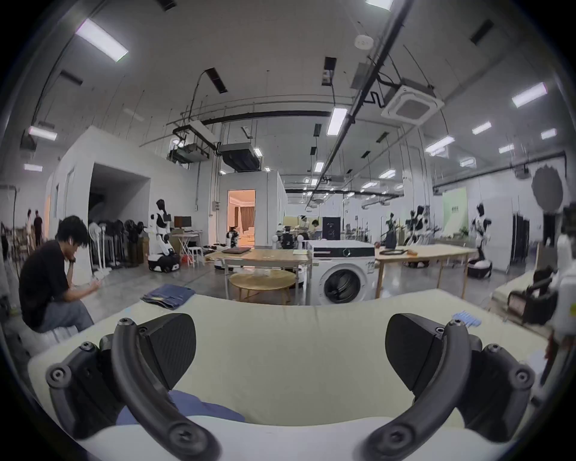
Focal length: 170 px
[INFO] range to the point at (290, 361): 0.48 m
[INFO] the point at (274, 229) depth estimate: 6.46 m
[INFO] camera range to the point at (340, 344): 0.57 m
[INFO] Euclidean the point at (312, 334)–the point at (274, 229): 5.87 m
[INFO] the point at (266, 224) distance to camera: 6.45 m
[INFO] larger camera distance the point at (312, 334) or the point at (309, 82): the point at (309, 82)
